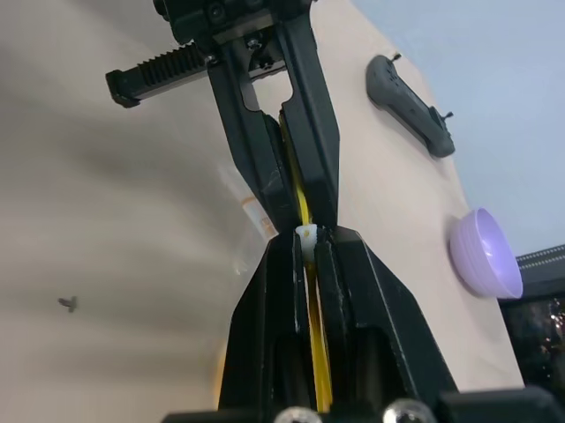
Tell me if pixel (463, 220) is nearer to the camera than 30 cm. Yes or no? No.
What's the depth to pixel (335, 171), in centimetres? 10.7 cm.
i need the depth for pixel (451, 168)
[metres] 0.596 m.
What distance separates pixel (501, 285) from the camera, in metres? 0.411 m.
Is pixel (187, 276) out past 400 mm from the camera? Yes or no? No.
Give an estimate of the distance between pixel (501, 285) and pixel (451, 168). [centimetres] 24.8 cm.
